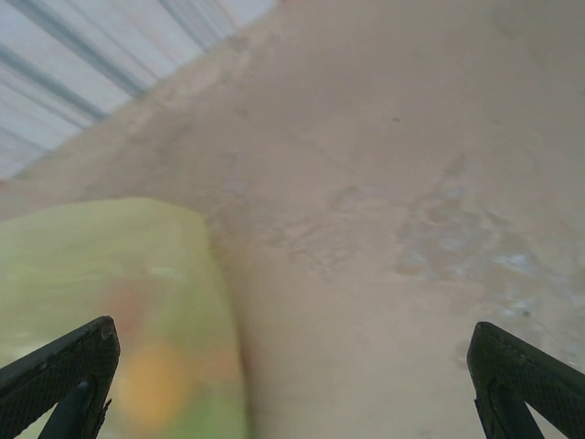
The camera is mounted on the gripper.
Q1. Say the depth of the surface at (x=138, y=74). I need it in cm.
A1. Approx. 52.1 centimetres

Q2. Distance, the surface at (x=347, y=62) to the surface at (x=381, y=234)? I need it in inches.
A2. Approx. 7.9 inches

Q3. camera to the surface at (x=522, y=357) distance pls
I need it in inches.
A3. Approx. 2.9 inches

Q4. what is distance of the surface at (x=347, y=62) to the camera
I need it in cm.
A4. Approx. 39.6 centimetres

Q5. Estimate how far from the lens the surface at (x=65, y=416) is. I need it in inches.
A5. Approx. 3.1 inches

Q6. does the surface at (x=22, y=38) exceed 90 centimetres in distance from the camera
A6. Nope

